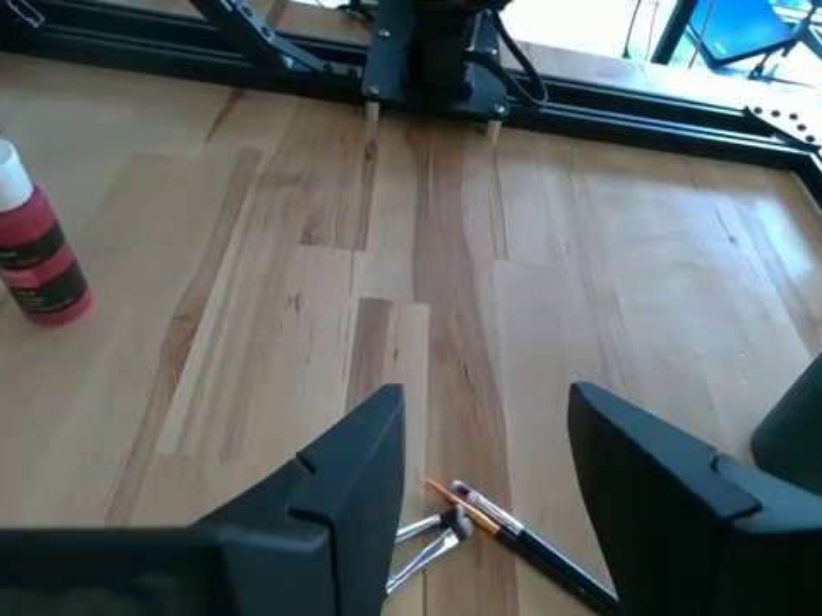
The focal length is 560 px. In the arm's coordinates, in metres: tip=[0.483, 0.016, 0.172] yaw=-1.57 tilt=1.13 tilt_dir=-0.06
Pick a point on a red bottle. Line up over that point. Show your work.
Red bottle: pixel (5, 211)
Where the gripper would land: below the picture
Error right in the picture ≈ -0.197 m
Error up in the picture ≈ 0.136 m
Picture right, in the arm's axes = (cos(yaw), sin(yaw)) = (cos(-1.57), sin(-1.57)) = (0.001, -1.000)
Picture up, in the arm's axes = (-sin(yaw), cos(yaw)) = (1.000, 0.001)
Move = error right × picture right + error up × picture up = -0.197 × (0.001, -1.000) + 0.136 × (1.000, 0.001) = (0.136, 0.197) m
Target = tip + move = (0.483, 0.016) + (0.136, 0.197) = (0.619, 0.213) m
Distance to move = √(0.136² + 0.197²) = 0.239 m
Lined up already (within 0.02 m)? 0.239 ≥ 0.02, so no
